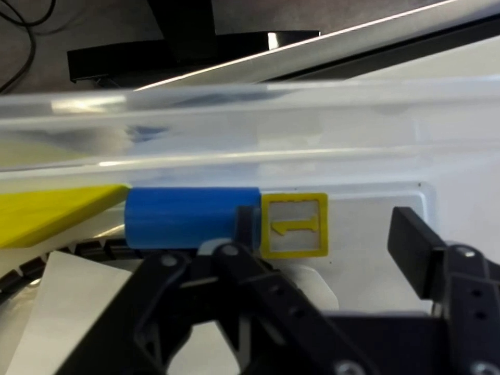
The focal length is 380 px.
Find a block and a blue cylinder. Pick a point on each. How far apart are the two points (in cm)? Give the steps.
Block: at (23, 216), depth ≈ 16.4 cm
Blue cylinder: at (176, 216), depth ≈ 16.9 cm
Difference across the image ≈ 6.5 cm
Depth difference = 16.9 − 16.4 = 0.5 cm
Total distance = √(difference across the image² + depth difference²) = √(6.5² + 0.5²) = 6.5 cm
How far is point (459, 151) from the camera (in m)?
0.209
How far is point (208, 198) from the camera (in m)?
0.171
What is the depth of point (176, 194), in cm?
17.2
